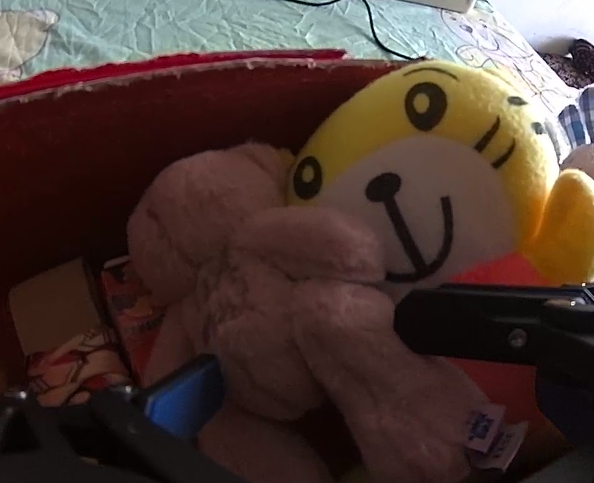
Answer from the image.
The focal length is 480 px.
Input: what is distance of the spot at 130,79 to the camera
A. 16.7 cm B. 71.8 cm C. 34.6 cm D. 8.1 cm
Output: A
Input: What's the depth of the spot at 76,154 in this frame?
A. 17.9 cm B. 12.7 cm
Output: A
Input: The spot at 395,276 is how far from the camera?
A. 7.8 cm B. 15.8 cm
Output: B
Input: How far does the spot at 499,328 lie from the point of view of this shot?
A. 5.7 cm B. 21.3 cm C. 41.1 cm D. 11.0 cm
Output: D
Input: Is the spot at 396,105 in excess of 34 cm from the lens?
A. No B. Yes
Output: A
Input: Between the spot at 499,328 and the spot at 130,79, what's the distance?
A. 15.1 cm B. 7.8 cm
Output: A
